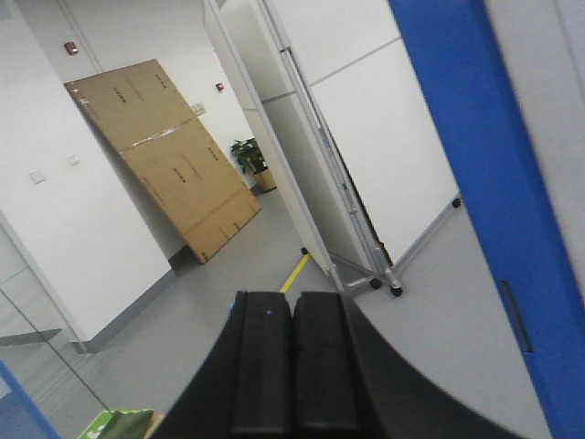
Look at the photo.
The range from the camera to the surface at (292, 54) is 223.2 centimeters.
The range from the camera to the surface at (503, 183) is 28.6 centimeters.
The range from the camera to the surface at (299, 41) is 225.4 centimeters.
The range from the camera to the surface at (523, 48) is 24.6 centimeters.
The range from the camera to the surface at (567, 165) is 26.0 centimeters.
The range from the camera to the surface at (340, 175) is 239.6 centimeters.
